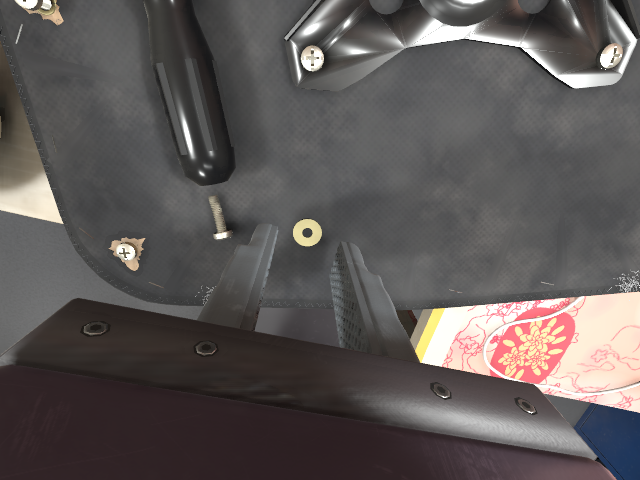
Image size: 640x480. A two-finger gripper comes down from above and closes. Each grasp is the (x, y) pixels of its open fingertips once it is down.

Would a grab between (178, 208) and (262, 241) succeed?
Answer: Yes

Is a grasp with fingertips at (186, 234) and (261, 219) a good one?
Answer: Yes

